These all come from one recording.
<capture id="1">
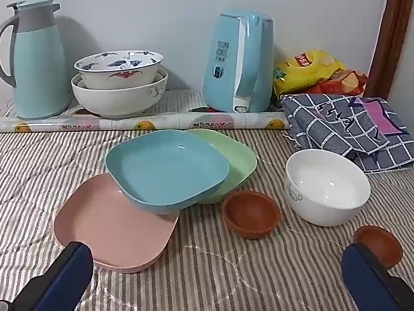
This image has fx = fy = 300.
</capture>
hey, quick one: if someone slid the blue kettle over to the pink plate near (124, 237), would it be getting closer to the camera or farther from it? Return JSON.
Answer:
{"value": "closer"}
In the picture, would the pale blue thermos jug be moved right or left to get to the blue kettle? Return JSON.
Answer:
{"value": "right"}
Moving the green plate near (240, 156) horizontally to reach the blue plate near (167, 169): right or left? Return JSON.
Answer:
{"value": "left"}
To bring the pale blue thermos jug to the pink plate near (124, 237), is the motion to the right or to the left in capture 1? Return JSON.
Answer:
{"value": "right"}
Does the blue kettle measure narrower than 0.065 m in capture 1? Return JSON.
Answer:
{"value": false}
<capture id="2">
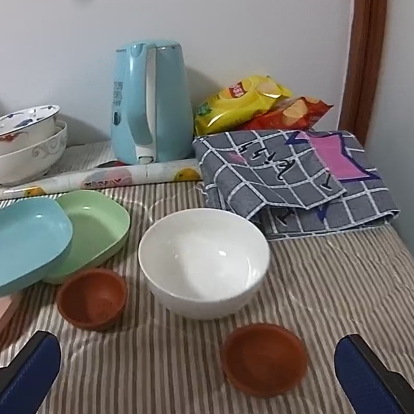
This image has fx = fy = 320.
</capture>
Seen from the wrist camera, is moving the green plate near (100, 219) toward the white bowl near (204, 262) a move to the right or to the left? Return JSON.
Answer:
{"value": "right"}
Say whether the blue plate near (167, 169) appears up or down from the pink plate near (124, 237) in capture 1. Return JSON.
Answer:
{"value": "up"}
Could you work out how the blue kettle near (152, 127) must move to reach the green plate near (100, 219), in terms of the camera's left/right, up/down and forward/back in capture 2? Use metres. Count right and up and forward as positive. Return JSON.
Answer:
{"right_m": -0.063, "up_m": -0.142, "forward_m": -0.043}
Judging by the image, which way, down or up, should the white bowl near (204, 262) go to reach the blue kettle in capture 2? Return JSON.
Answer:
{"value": "up"}
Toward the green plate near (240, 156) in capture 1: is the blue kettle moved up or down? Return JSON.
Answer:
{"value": "down"}
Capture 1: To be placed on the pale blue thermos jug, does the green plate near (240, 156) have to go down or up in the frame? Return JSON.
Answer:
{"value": "up"}
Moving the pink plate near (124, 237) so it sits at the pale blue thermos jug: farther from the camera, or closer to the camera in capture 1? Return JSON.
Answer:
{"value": "farther"}
